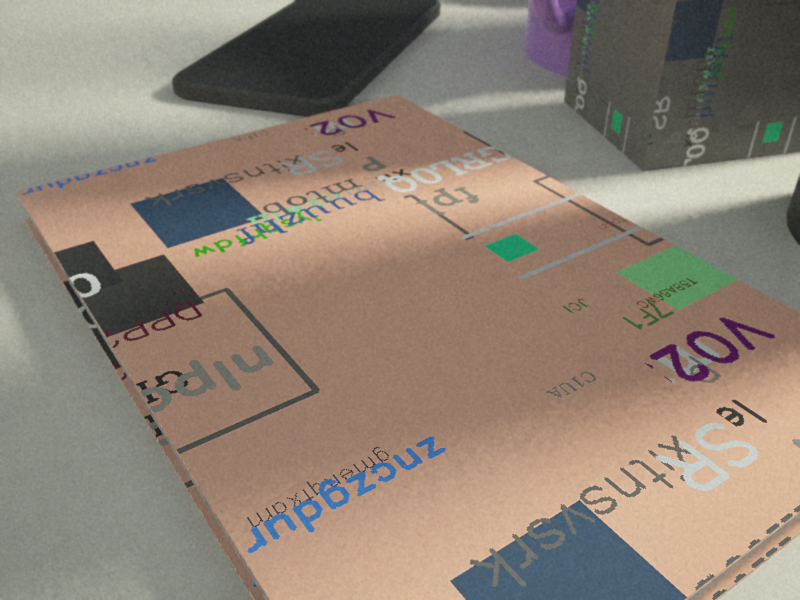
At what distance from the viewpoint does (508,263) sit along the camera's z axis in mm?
210

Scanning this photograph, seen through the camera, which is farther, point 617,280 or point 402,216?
point 402,216

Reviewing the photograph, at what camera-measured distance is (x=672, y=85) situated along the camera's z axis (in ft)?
0.855

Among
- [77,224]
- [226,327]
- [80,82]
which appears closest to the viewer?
[226,327]

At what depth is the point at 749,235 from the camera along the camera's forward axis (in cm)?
24.3

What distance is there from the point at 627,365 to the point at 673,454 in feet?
0.088

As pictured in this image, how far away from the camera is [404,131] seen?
11.01 inches

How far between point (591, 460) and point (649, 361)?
35 millimetres

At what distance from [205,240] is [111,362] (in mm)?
45

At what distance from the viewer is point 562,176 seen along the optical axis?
27.5cm

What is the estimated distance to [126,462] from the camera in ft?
0.548

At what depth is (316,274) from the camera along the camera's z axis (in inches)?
8.10

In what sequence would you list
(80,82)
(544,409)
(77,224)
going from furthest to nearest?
(80,82) > (77,224) > (544,409)

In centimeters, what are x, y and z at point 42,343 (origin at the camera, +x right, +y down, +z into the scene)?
(-9.1, 1.1, 20.0)

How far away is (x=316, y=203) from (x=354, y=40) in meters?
0.163

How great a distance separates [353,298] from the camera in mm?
197

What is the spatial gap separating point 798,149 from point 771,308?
0.125 m

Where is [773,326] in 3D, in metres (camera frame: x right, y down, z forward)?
(0.089, 0.006, 0.188)

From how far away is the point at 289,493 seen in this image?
0.146m

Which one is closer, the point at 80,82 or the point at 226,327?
the point at 226,327

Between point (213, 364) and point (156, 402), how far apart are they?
0.016 metres

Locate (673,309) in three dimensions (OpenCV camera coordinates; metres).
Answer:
(0.067, 0.002, 0.193)
